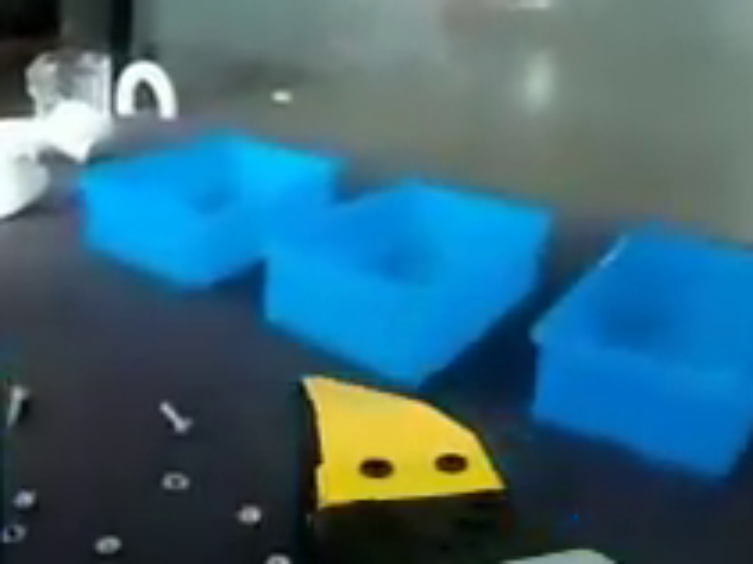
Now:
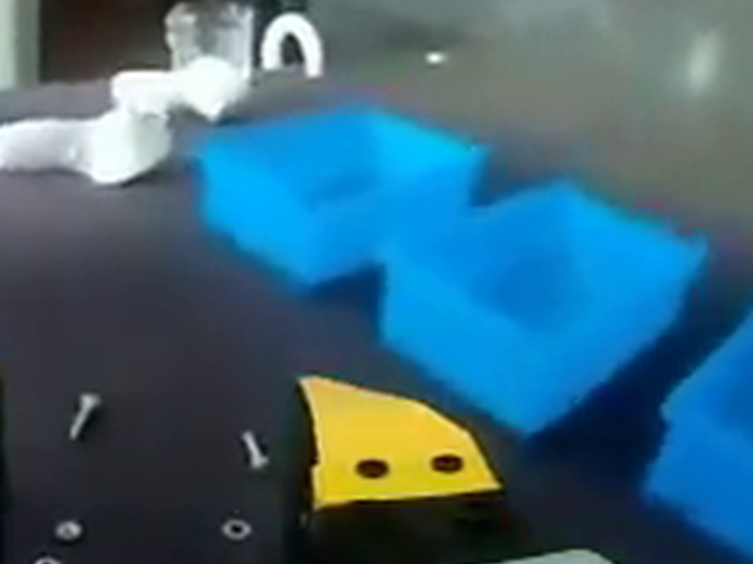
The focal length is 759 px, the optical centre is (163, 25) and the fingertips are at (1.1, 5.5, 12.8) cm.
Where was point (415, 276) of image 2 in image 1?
[297, 266]
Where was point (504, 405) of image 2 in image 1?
[394, 363]
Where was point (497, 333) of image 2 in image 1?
[379, 306]
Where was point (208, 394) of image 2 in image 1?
[121, 380]
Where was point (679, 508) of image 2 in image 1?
[561, 420]
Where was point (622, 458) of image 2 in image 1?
[507, 389]
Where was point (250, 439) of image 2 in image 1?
[168, 408]
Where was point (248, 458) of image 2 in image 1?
[170, 424]
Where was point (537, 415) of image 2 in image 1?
[424, 367]
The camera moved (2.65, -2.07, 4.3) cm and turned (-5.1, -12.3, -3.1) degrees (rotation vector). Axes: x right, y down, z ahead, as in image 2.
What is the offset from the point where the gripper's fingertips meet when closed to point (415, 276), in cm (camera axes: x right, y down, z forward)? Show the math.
Match in image 1: (297, 266)
Lens distortion: too large to triangulate
Depth by eye ≈ 33.1 cm
Right of the camera ≈ 11.9 cm
Down from the camera ≈ 11.9 cm
Offset = (right, down, depth) - fingertips = (11.9, 11.9, 33.1) - (1.1, 5.5, 12.8) = (10.8, 6.4, 20.3) cm
Between the fingers? no
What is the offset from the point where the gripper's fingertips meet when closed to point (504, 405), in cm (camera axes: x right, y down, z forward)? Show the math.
Match in image 1: (394, 363)
Lens distortion: too large to triangulate
Depth by eye ≈ 28.1 cm
Right of the camera ≈ 15.1 cm
Down from the camera ≈ 16.8 cm
Offset = (right, down, depth) - fingertips = (15.1, 16.8, 28.1) - (1.1, 5.5, 12.8) = (14.0, 11.3, 15.3) cm
Between the fingers? no
